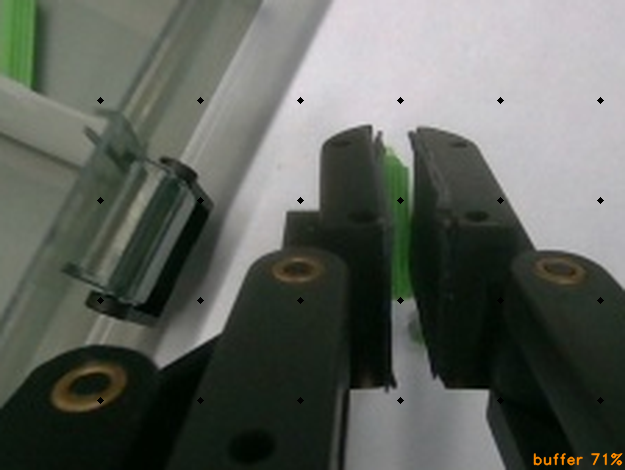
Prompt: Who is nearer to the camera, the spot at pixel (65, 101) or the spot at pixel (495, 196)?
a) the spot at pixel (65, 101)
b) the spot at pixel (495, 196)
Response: b

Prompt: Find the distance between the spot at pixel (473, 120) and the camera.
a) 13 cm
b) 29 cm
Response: a

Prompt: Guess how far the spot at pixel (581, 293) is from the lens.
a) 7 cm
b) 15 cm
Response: a

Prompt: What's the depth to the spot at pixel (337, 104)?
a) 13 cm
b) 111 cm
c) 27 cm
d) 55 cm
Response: a

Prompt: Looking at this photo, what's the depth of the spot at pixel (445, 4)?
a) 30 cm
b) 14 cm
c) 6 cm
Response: b

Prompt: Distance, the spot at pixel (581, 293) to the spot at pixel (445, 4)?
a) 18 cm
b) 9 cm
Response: b

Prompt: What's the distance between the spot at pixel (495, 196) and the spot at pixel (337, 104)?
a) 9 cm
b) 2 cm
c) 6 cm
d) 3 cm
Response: c

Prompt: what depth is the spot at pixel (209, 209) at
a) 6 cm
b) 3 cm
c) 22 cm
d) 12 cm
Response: d

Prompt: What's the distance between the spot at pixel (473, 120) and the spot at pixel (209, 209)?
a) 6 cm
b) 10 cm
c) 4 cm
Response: a

